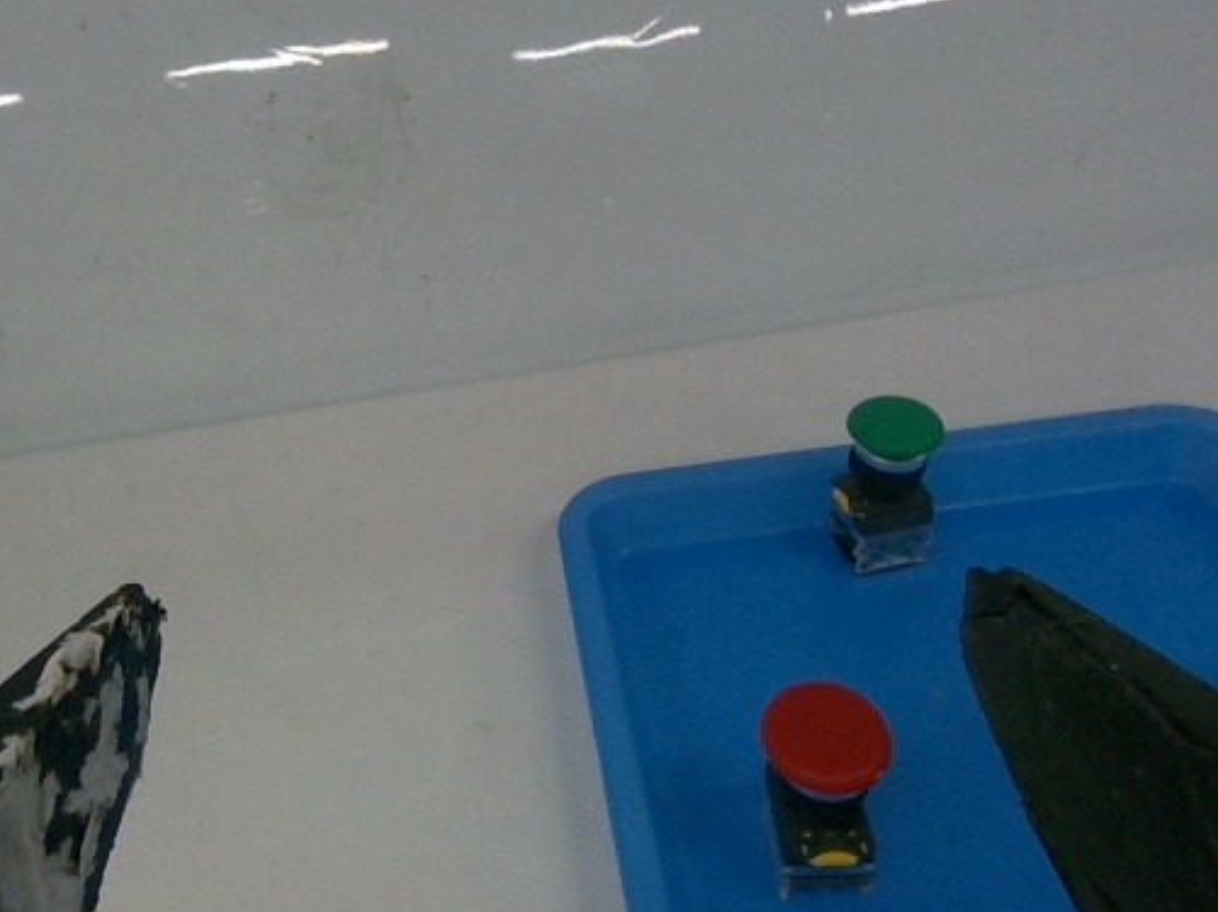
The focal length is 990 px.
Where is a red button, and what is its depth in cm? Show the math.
Pixel: (825, 733)
Edge pixels: (764, 739), (891, 739)
Size in pixels = 891 - 764 = 127 px
True size ~ 3.7 cm
Distance = focal length * true size / size in pixels = 990 * 3.7 / 127 = 28.8 cm
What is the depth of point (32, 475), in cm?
57.6
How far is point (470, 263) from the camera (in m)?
0.603
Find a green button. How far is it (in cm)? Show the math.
Pixel: (893, 429)
Edge pixels: (849, 429), (944, 429)
Size in pixels = 944 - 849 = 95 px
True size ~ 3.7 cm
Distance = focal length * true size / size in pixels = 990 * 3.7 / 95 = 38.6 cm
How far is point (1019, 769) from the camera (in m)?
0.093
